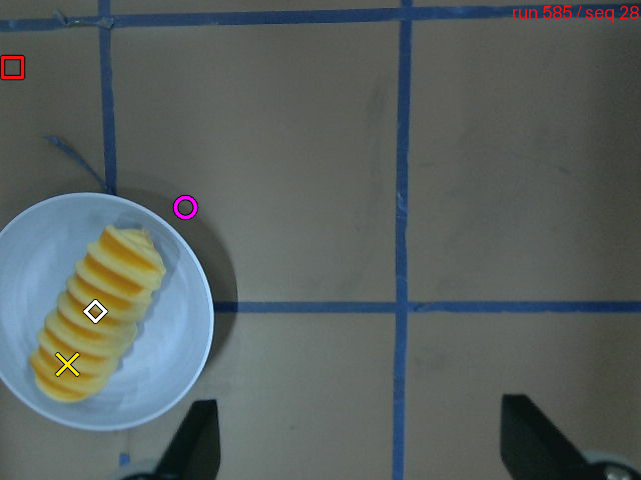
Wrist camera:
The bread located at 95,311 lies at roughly 402 millimeters from the camera.
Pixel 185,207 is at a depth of 430 millimeters.
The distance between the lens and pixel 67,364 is 405 millimeters.
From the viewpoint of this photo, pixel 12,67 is 418 millimeters away.
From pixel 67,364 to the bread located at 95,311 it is 54 millimeters.
